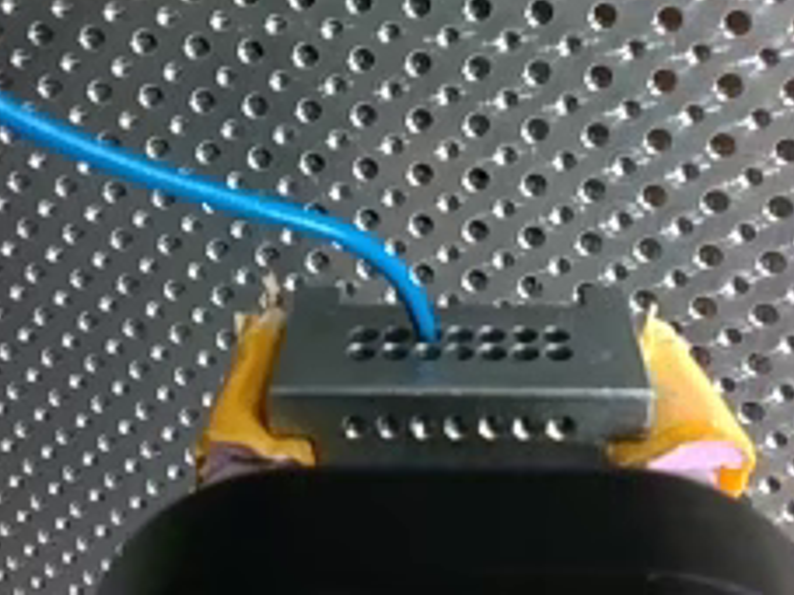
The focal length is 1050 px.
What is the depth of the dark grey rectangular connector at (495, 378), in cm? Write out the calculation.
Actual size ≈ 4.0 cm
Endpoints: (274, 378), (648, 378)
Size in pixels = 648 − 274 = 374 px
Distance = focal length × actual size / size in pixels = 1050 × 4.0 / 374 = 11.2 cm
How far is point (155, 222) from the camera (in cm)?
40.1
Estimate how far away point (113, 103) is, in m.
0.384
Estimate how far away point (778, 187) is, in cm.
33.9
